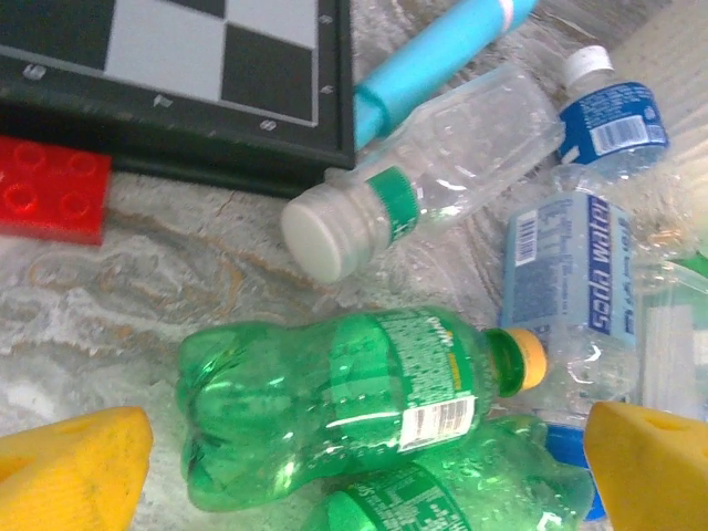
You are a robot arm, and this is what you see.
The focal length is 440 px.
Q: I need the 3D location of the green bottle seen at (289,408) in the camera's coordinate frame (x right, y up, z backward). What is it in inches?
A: (-0.9, -1.8, -5.4)
